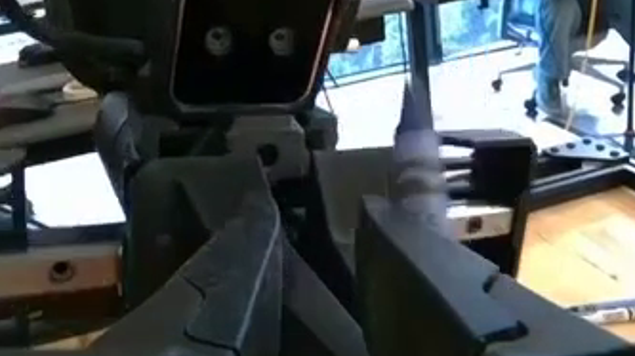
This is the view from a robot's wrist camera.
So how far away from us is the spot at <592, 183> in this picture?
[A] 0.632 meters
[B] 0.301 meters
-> [A]
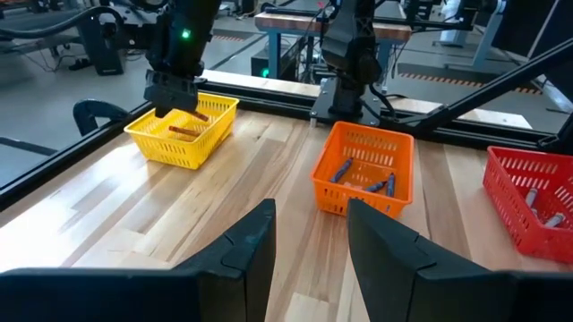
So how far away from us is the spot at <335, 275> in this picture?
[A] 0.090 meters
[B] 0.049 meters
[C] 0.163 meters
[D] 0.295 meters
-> [D]
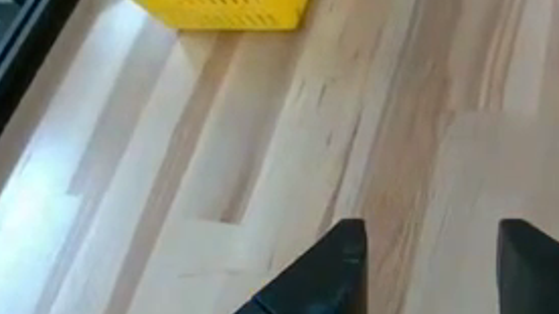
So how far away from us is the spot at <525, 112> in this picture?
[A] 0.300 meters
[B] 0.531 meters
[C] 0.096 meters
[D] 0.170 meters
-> [A]
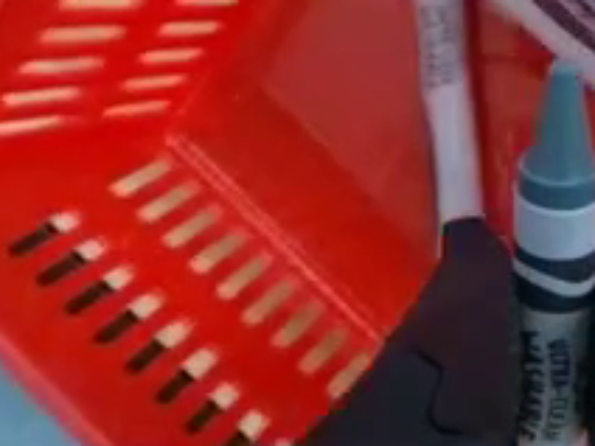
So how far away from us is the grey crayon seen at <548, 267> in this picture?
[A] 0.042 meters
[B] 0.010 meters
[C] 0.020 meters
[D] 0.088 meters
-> [D]
